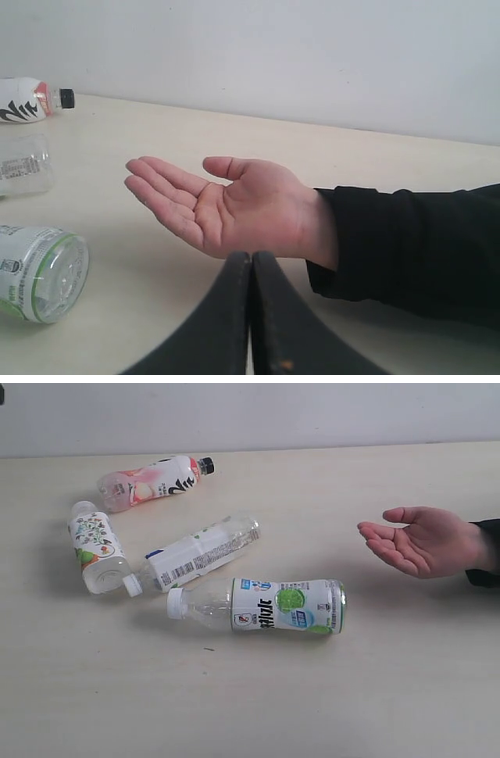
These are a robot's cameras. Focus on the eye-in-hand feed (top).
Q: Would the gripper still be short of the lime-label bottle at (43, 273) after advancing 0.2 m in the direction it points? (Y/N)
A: N
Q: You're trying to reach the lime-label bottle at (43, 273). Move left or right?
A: left
